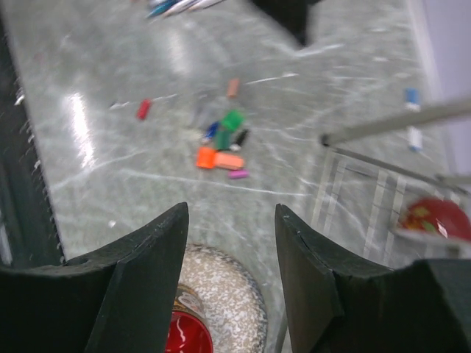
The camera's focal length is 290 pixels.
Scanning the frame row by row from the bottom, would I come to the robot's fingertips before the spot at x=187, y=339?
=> No.
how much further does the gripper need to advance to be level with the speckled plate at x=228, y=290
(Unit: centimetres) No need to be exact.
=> 7 cm.
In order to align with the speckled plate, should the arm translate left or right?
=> Left.
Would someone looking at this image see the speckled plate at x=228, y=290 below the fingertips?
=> Yes.
